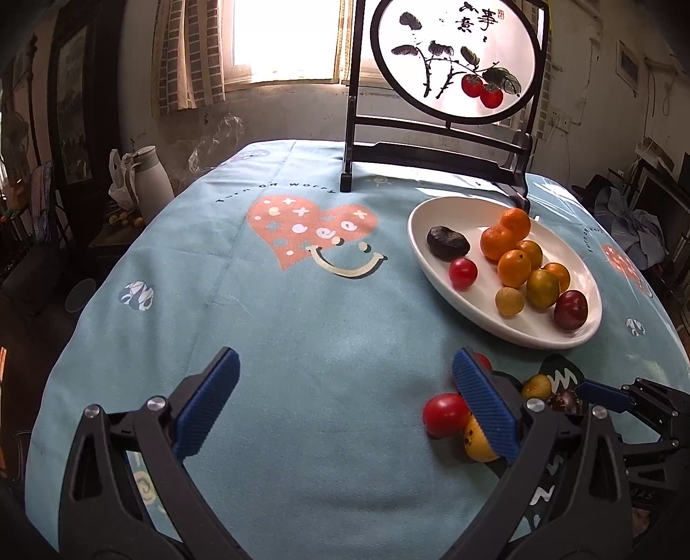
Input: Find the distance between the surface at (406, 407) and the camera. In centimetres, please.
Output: 15.8
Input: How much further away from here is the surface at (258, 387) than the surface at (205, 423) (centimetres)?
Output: 8.8
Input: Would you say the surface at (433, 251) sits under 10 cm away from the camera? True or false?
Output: false
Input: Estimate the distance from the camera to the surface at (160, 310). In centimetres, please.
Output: 18.8
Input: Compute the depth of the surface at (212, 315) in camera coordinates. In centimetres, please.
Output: 19.5
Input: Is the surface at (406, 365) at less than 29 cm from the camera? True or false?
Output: true
